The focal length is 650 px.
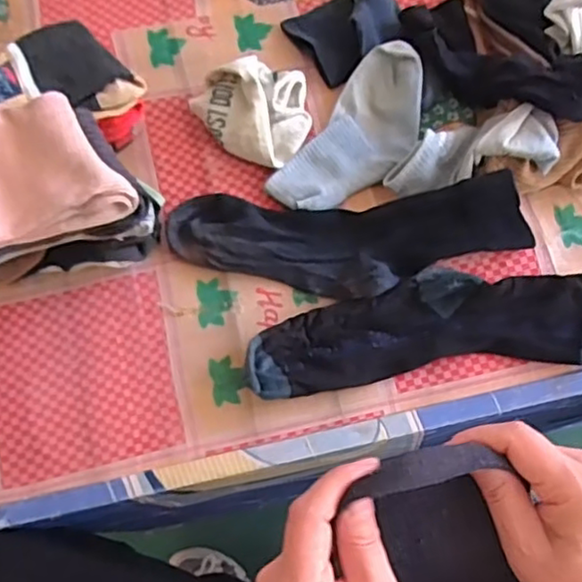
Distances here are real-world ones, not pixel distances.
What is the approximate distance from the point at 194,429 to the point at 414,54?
37.3 centimetres

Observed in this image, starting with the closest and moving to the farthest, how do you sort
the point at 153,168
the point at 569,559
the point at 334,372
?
the point at 569,559 → the point at 334,372 → the point at 153,168

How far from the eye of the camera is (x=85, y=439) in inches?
20.63

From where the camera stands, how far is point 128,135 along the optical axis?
0.609 m

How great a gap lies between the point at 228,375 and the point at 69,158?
197mm

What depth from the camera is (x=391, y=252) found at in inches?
21.34

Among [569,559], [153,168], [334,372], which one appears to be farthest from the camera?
[153,168]

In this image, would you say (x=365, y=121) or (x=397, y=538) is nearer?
(x=397, y=538)

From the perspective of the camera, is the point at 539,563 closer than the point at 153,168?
Yes

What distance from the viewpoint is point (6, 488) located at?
20.23 inches

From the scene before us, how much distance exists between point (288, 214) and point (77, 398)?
0.231 meters

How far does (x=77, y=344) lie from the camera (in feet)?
1.820

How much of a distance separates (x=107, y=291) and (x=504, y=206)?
339mm

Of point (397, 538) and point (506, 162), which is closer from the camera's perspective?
point (397, 538)

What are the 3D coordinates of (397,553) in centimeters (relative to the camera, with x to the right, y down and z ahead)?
(5.1, 12.7, 29.6)

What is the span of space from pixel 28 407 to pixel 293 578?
0.344m

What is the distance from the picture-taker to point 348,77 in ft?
2.005

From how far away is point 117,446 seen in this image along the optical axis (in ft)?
1.705

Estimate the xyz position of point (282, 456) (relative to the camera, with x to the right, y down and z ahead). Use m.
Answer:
(-0.007, 0.133, 0.504)

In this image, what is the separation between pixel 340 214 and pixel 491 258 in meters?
0.133

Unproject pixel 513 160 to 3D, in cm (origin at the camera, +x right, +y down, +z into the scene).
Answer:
(18.8, -10.8, 54.4)

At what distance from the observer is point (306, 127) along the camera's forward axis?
1.936 ft

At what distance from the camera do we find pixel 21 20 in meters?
0.673
